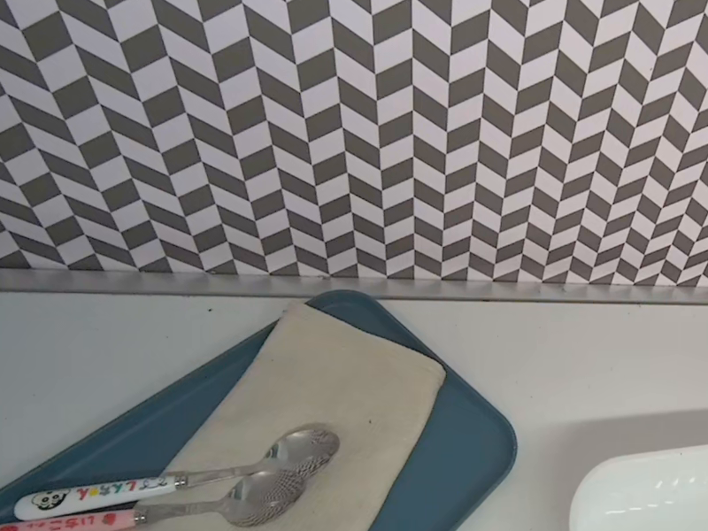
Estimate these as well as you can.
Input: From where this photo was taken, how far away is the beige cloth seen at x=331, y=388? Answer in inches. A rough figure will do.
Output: 19 in
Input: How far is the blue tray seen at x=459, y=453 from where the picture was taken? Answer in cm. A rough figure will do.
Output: 47 cm
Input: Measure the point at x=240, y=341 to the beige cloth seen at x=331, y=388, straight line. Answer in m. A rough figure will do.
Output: 0.11 m
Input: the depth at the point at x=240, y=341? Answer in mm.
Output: 556 mm
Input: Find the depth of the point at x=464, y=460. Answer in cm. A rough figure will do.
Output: 47 cm
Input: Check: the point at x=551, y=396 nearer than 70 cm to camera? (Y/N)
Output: Y
